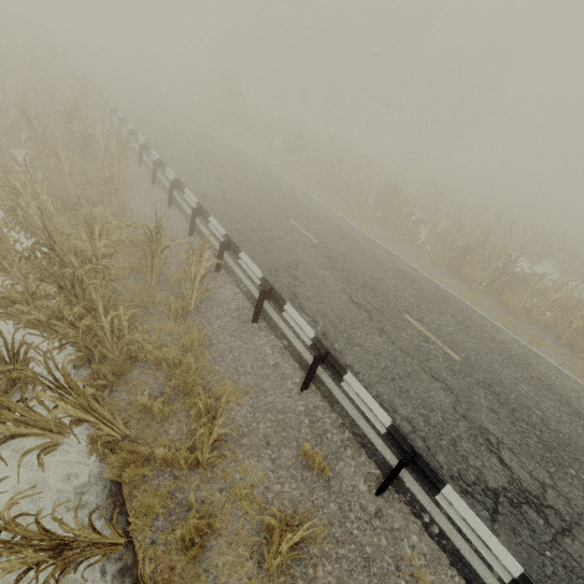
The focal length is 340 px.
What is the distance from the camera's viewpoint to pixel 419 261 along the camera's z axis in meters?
14.1

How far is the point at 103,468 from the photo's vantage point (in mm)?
4542

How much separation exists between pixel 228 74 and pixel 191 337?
31.1 m

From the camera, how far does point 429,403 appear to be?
21.6 feet

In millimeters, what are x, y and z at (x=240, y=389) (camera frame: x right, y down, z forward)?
(-883, 1678, 5894)

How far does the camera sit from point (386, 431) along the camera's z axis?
16.8 feet

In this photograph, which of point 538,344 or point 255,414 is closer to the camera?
point 255,414

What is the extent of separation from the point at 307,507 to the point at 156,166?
38.5 ft

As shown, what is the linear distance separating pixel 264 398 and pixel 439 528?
122 inches

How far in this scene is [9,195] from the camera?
7.06 meters

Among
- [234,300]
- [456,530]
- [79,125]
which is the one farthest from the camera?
[79,125]

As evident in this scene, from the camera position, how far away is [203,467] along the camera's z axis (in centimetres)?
438

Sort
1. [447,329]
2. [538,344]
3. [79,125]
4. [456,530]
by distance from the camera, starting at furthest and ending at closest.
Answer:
1. [79,125]
2. [538,344]
3. [447,329]
4. [456,530]

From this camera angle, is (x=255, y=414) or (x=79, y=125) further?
(x=79, y=125)

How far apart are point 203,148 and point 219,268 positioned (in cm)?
1210

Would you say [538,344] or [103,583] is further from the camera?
[538,344]

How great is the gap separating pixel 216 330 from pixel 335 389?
2616 mm

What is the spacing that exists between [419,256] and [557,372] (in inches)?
257

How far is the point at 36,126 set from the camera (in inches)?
416
